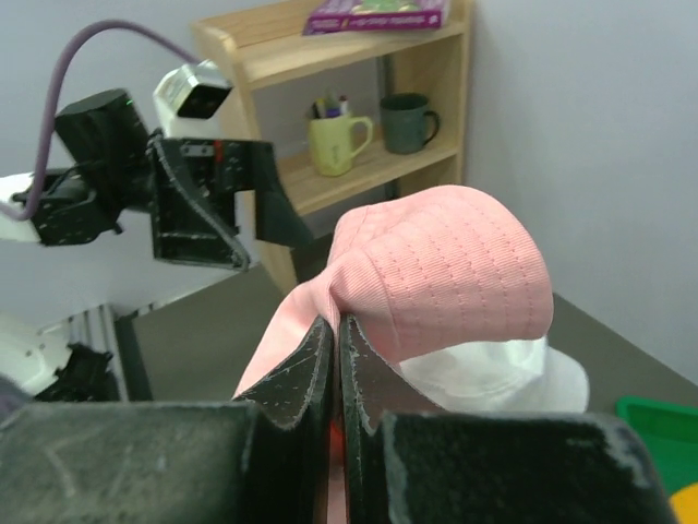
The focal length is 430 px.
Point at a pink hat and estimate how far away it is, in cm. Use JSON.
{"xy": [434, 268], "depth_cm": 15.0}
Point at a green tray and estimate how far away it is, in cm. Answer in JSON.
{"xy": [668, 426], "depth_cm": 55.0}
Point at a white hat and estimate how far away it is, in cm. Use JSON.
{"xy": [515, 376], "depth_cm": 35.2}
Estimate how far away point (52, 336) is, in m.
0.583
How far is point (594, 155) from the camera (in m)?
0.617
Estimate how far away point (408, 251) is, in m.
0.152
